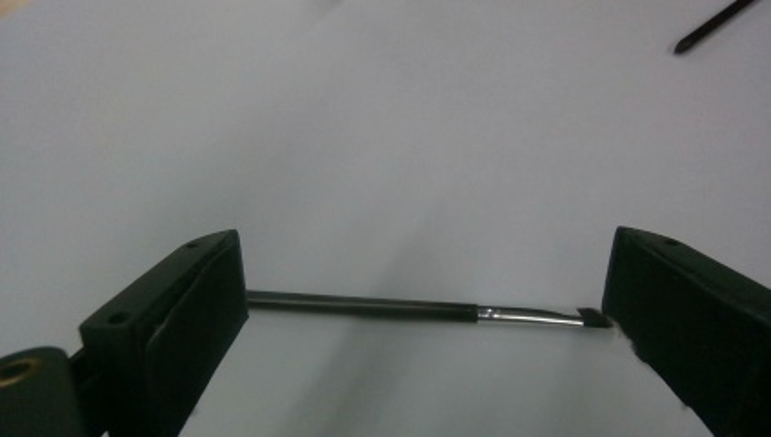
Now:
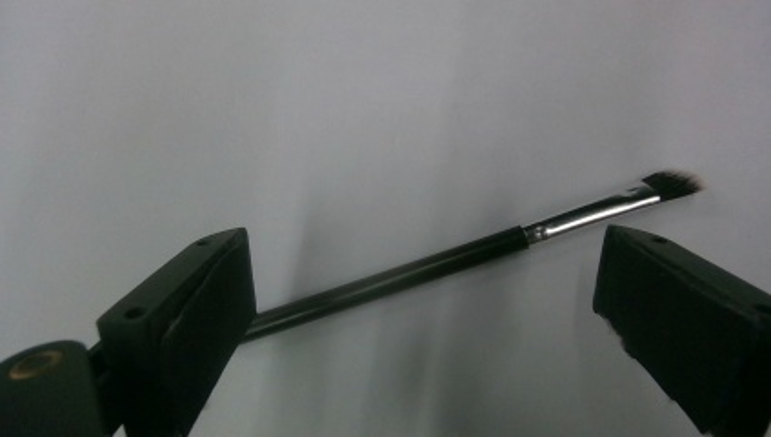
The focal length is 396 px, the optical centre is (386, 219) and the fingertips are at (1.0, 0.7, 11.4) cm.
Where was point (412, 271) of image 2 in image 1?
[379, 304]
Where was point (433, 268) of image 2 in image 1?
[395, 309]
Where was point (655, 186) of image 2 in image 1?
[584, 316]
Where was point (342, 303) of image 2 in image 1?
[313, 306]
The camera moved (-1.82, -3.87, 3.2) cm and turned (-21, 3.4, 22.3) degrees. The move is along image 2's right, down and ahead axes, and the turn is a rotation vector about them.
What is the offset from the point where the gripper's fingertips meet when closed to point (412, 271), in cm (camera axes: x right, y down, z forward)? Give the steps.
Same point in image 1: (379, 304)
Lens distortion: small
Without the rotation = (379, 304) rotated by (21, -3.4, -22.3) degrees = (360, 162)
Disparity in y = 162 - 271 = -109 px
Pixels from centre = 162 - 219 = -57 px
Depth = (focal length · move down - pixels from centre · move ahead) / disparity = (396 · (-3.87) - (-57) · 3.2) / (-109) = (-1532.52 - (-182.4)) / (-109) = -1350.12 / (-109) = 12.4 cm
Right of the camera = (x - centre x) · depth / focal length = (412 - 386) · 12.4 / 396 = 0.8 cm
Down from the camera = (y - centre y) · depth / focal length = (271 - 219) · 12.4 / 396 = 1.6 cm
From the fingertips = (right, down, depth) - fingertips = (0.8, 1.6, 12.4) - (1.0, 0.7, 11.4) = (-0.2, 0.9, 1.0) cm
Between the fingers? maybe
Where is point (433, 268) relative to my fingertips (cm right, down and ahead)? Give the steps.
Same point in image 1: (395, 309)
Lens distortion: small
Without the rotation = (395, 309) rotated by (21, -3.4, -22.3) degrees = (377, 160)
Disparity in y = 160 - 268 = -108 px
Pixels from centre = 160 - 219 = -59 px
Depth = (focal length · move down - pixels from centre · move ahead) / disparity = (396 · (-3.87) - (-59) · 3.2) / (-108) = (-1532.52 - (-188.8)) / (-108) = -1343.72 / (-108) = 12.4 cm
Right of the camera = (x - centre x) · depth / focal length = (433 - 386) · 12.4 / 396 = 1.5 cm
Down from the camera = (y - centre y) · depth / focal length = (268 - 219) · 12.4 / 396 = 1.5 cm
From the fingertips = (right, down, depth) - fingertips = (1.5, 1.5, 12.4) - (1.0, 0.7, 11.4) = (0.5, 0.8, 1.0) cm
Between the fingers? maybe
